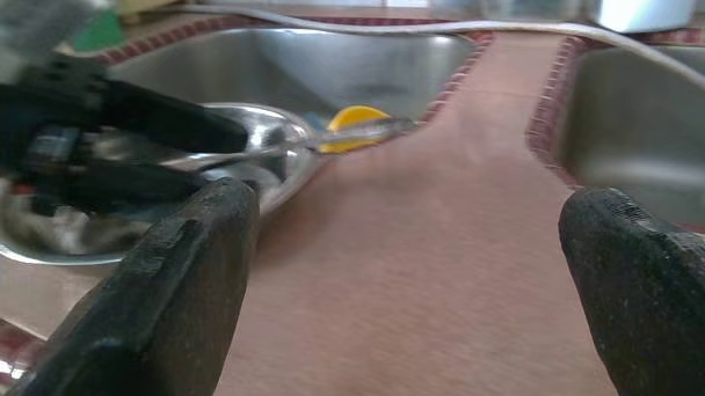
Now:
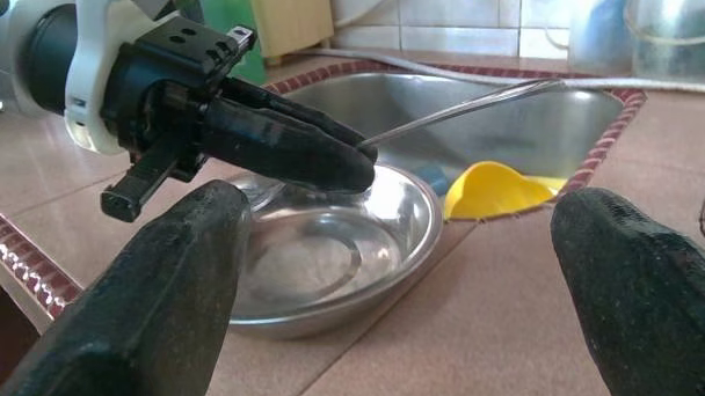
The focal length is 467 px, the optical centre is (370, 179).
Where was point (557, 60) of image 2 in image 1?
[419, 8]
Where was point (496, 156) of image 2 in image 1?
[372, 104]
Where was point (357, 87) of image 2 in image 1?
[227, 44]
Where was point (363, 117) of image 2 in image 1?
[237, 75]
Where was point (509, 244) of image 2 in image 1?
[370, 170]
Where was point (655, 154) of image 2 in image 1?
[498, 84]
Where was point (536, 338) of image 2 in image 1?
[390, 242]
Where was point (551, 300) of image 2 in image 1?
[404, 210]
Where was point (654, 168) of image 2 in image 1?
[496, 95]
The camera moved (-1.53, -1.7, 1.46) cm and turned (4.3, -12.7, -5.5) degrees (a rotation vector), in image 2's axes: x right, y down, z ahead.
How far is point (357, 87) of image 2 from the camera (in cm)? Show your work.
Match in image 1: (227, 44)
Lens distortion: small
Corrected for the turn = (227, 44) rotated by (-4.3, 12.7, 5.5) degrees = (347, 78)
Parallax in x = 347 - 357 = -10 px
Pixels from centre = 347 - 370 = -23 px
Depth = (focal length * move right - pixels from centre * move ahead) / parallax = (467 * (-1.53) - (-23) * 1.46) / (-10) = (-714.51 - (-33.58)) / (-10) = -680.93 / (-10) = 68.1 cm
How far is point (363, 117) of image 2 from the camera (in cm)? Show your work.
Match in image 1: (237, 75)
Lens distortion: small
Corrected for the turn = (237, 75) rotated by (-4.3, 12.7, 5.5) degrees = (353, 107)
Parallax in x = 353 - 363 = -10 px
Pixels from centre = 353 - 370 = -17 px
Depth = (focal length * move right - pixels from centre * move ahead) / parallax = (467 * (-1.53) - (-17) * 1.46) / (-10) = (-714.51 - (-24.82)) / (-10) = -689.69 / (-10) = 69.0 cm
